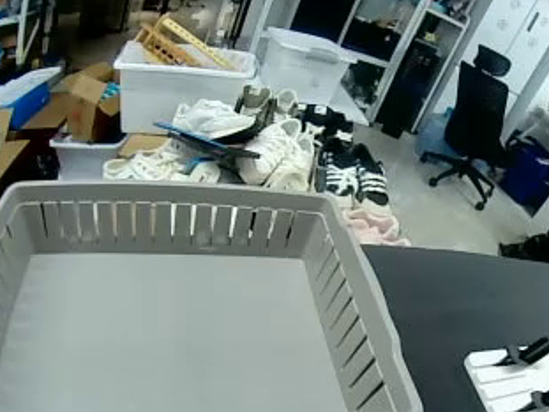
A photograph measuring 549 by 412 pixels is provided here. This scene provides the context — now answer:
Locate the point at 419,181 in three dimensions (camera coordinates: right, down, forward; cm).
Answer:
(101.9, -20.4, 254.6)

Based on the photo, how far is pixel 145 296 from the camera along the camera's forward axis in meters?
0.333

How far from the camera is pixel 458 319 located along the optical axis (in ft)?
1.246

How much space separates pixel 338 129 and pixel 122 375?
1089mm

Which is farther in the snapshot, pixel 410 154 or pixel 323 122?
pixel 410 154

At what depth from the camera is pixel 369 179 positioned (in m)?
0.981

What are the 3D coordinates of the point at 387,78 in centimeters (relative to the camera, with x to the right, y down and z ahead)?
(89.9, -115.1, 304.8)

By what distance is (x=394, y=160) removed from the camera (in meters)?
2.737

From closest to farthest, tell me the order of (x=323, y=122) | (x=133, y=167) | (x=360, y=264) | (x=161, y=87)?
(x=360, y=264) < (x=133, y=167) < (x=161, y=87) < (x=323, y=122)

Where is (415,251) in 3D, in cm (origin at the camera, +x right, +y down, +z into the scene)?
(18.9, 5.9, 47.2)

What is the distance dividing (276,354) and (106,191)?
0.219 m

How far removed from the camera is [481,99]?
207.3 cm

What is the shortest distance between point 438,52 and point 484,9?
60.0 cm

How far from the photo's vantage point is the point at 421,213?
2163mm

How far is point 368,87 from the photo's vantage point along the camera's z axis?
3176mm

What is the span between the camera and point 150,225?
36.0 centimetres

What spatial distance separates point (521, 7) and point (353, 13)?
151.5 centimetres

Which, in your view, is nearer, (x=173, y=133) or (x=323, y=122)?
(x=173, y=133)

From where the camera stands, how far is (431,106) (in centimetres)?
316.6

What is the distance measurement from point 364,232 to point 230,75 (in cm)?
58.1

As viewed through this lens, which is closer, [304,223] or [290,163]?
[304,223]

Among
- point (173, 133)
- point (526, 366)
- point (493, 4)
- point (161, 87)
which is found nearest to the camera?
point (526, 366)

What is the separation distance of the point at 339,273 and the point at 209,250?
143mm
